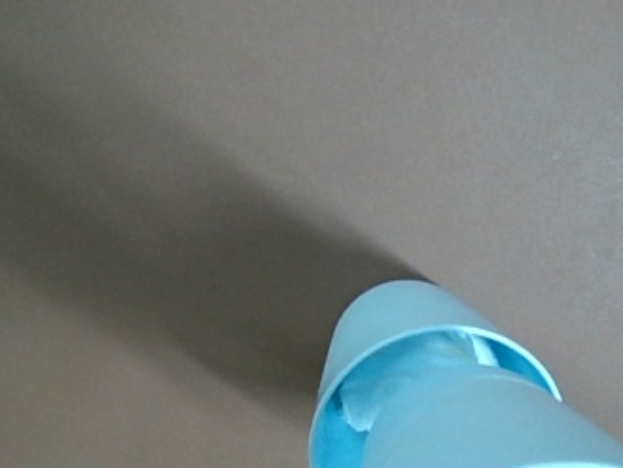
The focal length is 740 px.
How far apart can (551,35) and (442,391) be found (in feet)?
0.49

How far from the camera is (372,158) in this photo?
0.27m

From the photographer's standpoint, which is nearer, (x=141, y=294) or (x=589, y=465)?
(x=589, y=465)

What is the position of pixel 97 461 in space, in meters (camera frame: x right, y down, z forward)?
(-0.084, 0.091, 0.296)

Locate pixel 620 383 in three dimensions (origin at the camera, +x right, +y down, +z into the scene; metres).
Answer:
(0.129, 0.062, 0.289)

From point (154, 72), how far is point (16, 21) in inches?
1.85

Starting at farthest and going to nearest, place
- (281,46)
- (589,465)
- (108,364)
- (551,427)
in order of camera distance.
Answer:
(108,364), (281,46), (551,427), (589,465)

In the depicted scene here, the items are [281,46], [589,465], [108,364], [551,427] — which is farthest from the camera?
[108,364]

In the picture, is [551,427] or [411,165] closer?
[551,427]

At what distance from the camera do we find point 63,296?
28.3cm

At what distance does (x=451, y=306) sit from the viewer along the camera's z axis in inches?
9.98

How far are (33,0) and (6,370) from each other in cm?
13.4

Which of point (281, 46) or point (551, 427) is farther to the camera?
point (281, 46)

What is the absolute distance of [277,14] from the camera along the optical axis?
10.29 inches

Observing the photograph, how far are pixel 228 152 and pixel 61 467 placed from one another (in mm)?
142

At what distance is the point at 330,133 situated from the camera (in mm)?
269

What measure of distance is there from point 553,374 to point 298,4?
0.17 metres

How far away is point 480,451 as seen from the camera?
5.16 inches

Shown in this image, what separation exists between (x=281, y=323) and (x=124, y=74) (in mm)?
105

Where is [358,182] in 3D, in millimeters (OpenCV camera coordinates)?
(18, -19, 273)

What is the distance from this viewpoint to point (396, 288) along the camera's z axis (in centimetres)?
27.0

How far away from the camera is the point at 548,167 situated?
271 millimetres

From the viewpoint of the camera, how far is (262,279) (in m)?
0.28
